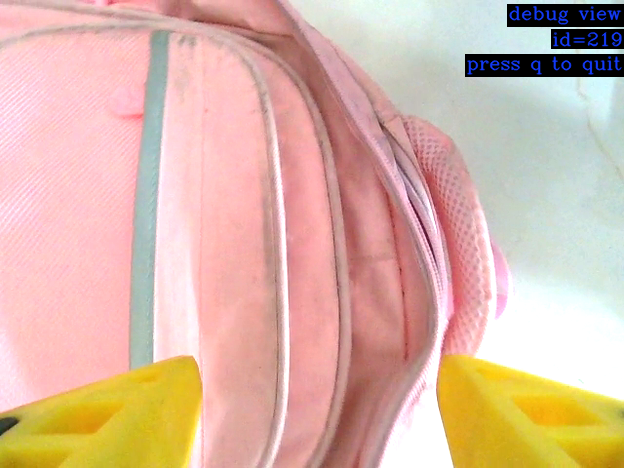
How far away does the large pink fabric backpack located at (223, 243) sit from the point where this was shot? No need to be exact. 16 cm
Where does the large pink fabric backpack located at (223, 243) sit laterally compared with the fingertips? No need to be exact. 4 cm left
